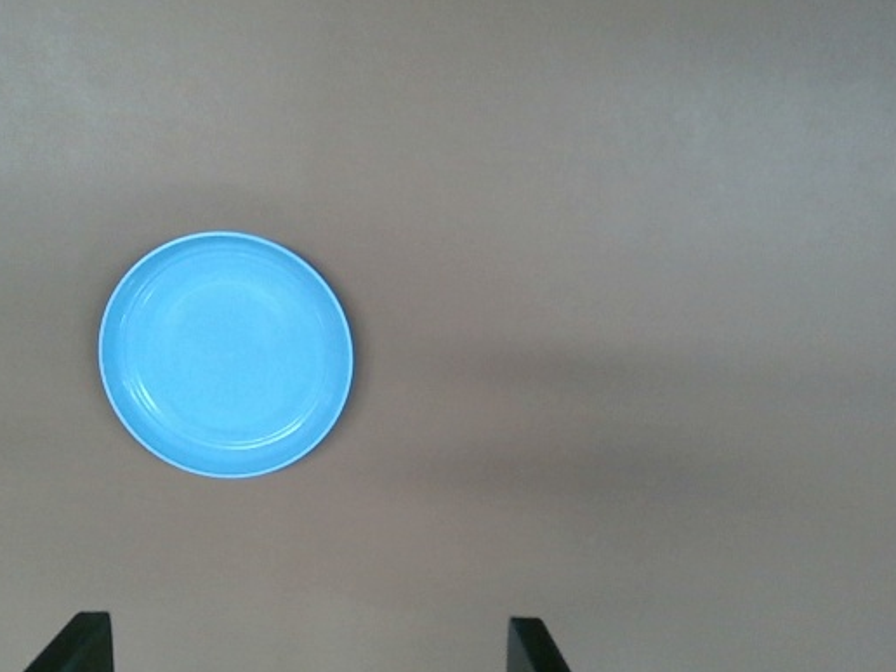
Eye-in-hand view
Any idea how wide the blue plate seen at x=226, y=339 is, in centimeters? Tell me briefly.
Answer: For the blue plate seen at x=226, y=339, the width is 19.7 centimetres.
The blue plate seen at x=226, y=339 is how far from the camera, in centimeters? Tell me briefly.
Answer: The camera is separated from the blue plate seen at x=226, y=339 by 54.0 centimetres.
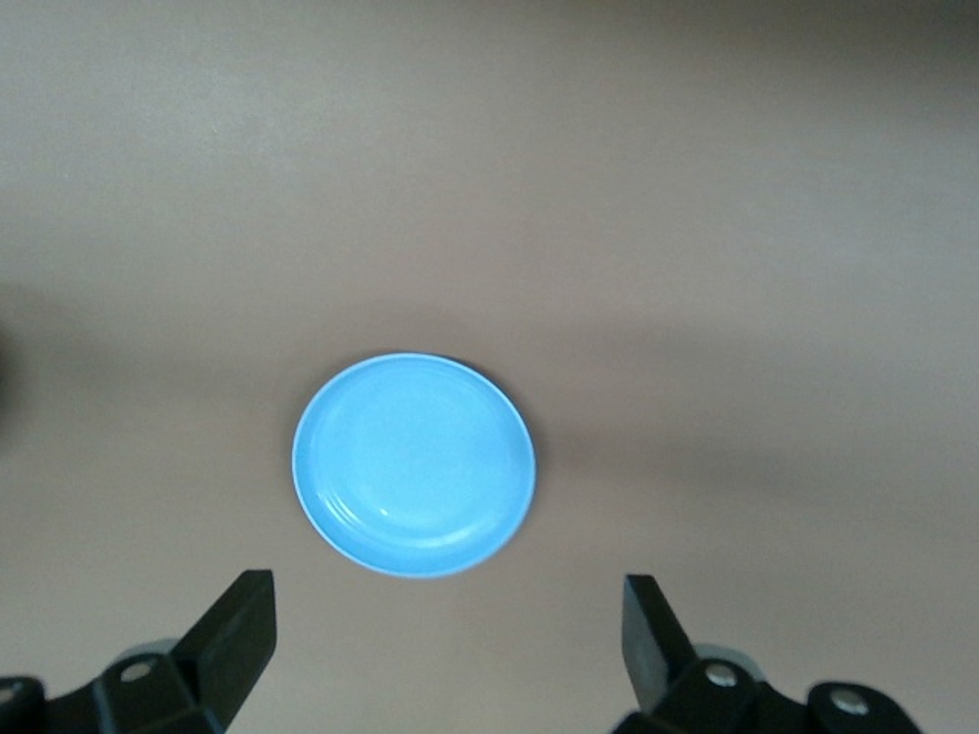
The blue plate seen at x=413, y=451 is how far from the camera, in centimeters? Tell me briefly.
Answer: The camera is separated from the blue plate seen at x=413, y=451 by 49.8 centimetres.
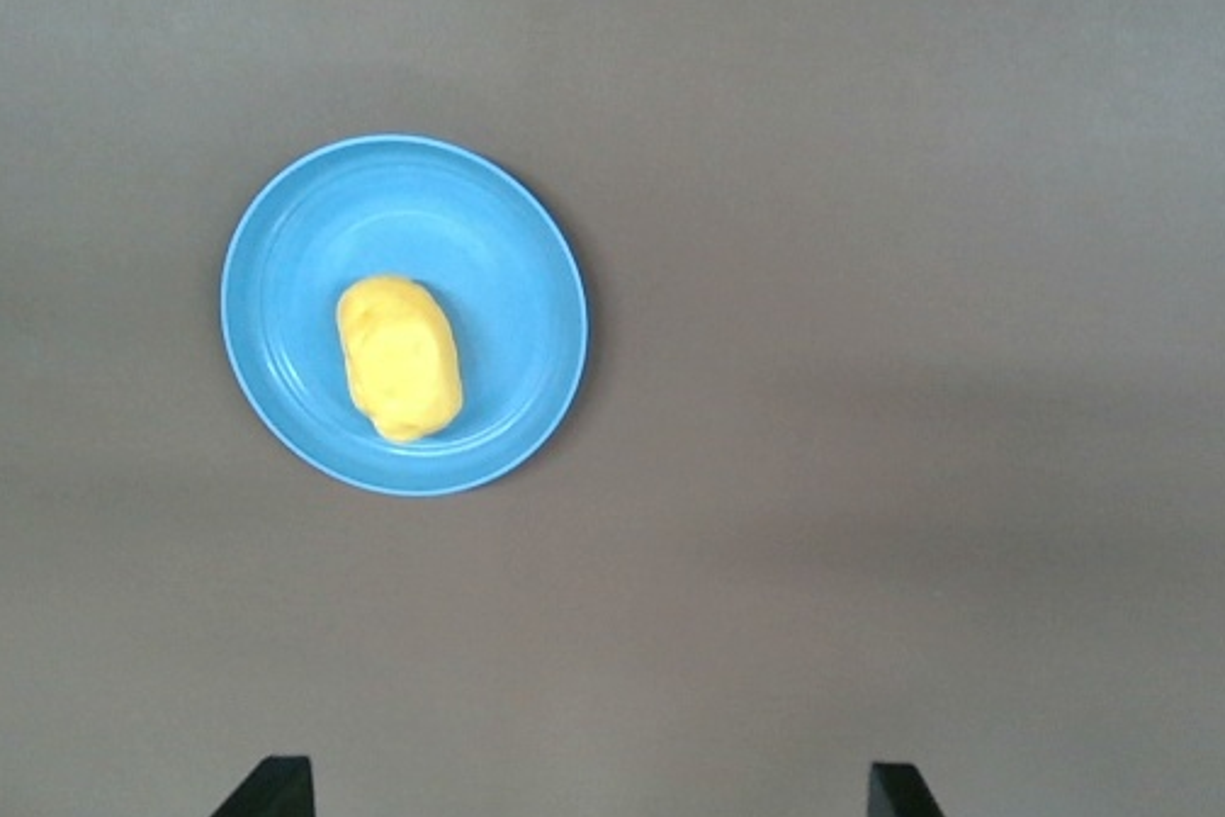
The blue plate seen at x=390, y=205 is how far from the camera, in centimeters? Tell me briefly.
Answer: The camera is separated from the blue plate seen at x=390, y=205 by 50.9 centimetres.
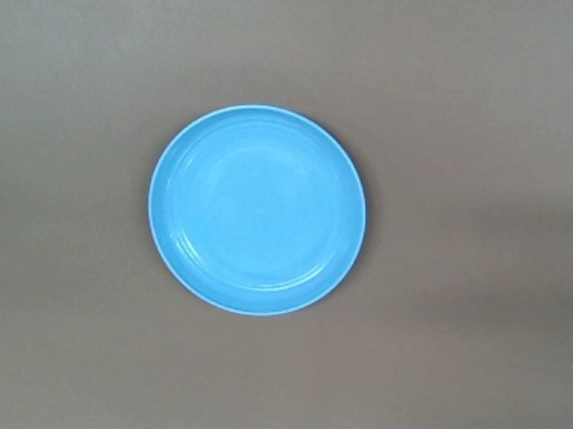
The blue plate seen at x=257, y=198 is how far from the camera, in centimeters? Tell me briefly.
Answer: The camera is separated from the blue plate seen at x=257, y=198 by 53.9 centimetres.
